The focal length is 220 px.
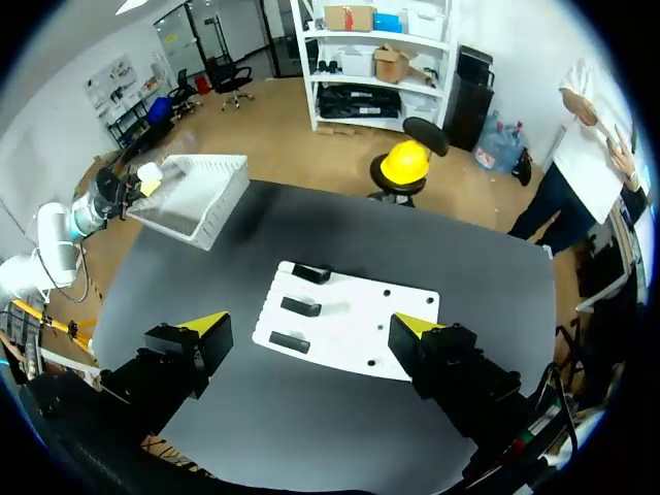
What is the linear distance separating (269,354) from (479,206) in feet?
5.449

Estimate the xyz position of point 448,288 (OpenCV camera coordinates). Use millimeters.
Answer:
(241, 89, 348)

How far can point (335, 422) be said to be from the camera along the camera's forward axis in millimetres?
255

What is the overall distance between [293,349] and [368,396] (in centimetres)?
14.5

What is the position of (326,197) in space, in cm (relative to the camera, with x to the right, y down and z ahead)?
(1.9, -9.6, 48.5)

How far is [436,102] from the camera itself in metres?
1.416

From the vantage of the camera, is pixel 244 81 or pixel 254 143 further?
pixel 244 81

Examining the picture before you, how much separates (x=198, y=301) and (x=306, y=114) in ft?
7.507

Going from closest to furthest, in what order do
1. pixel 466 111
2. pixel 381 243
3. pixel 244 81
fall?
pixel 381 243 < pixel 466 111 < pixel 244 81

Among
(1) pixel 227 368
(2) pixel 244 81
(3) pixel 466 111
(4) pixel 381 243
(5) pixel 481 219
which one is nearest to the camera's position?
(1) pixel 227 368

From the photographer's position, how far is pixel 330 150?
1.741 meters

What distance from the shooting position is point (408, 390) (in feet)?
0.878

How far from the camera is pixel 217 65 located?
2.080 m

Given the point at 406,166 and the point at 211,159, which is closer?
the point at 211,159

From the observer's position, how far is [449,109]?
146.3 cm

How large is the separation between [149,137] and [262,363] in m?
2.367

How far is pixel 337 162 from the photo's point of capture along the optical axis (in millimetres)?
1649

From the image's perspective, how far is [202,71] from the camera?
2867 mm

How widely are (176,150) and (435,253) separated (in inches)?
94.81

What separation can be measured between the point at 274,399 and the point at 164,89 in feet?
15.636

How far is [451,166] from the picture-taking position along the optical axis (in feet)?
4.987

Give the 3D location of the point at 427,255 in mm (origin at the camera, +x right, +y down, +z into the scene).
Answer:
(213, 29, 387)
